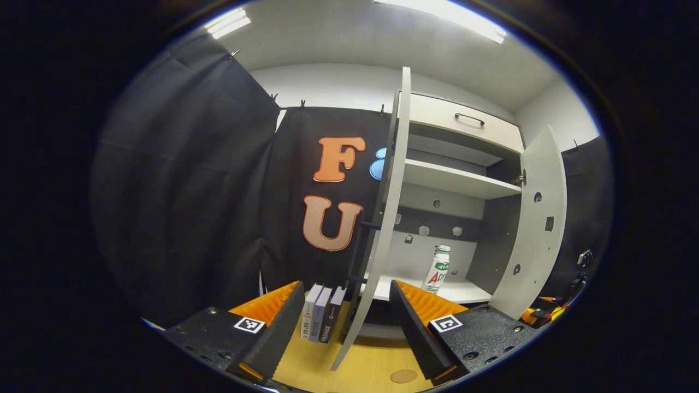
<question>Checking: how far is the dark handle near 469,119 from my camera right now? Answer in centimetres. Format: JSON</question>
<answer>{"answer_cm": 45.6}</answer>
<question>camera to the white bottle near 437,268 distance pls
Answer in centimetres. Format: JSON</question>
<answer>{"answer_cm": 42.1}</answer>
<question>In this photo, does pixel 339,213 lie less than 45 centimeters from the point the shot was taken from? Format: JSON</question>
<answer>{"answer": false}</answer>
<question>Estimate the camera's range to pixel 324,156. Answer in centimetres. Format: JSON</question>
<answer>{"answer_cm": 100.8}</answer>
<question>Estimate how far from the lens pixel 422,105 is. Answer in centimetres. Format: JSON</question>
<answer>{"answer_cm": 49.5}</answer>
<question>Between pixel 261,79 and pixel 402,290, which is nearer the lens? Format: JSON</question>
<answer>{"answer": "pixel 402,290"}</answer>
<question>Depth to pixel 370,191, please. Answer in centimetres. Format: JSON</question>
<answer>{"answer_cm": 95.4}</answer>
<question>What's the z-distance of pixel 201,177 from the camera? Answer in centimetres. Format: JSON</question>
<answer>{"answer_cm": 53.4}</answer>
